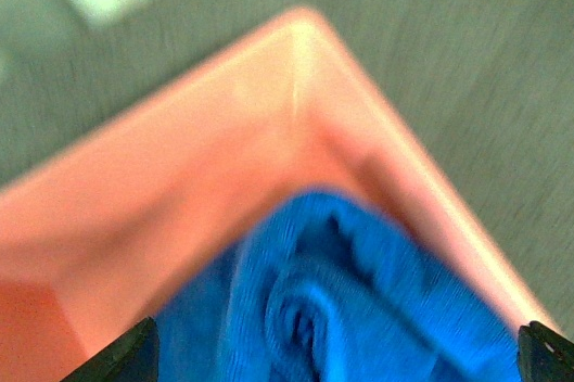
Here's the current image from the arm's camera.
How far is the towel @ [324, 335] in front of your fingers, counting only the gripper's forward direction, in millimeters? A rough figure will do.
91 mm
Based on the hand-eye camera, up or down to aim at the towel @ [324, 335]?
down
